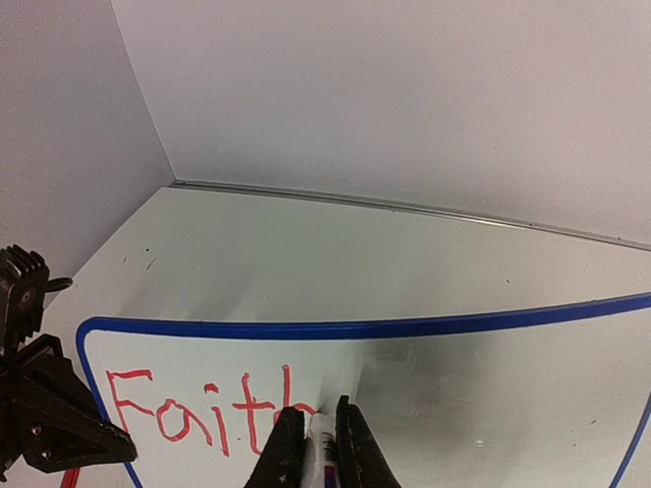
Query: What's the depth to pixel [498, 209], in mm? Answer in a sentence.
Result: I'd estimate 461 millimetres.
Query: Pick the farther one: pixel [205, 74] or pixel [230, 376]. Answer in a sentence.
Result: The farther one is pixel [205, 74].
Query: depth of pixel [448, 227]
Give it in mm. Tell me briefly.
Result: Approximately 451 millimetres.
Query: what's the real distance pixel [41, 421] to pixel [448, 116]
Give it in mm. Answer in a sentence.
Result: It comes to 497 millimetres.
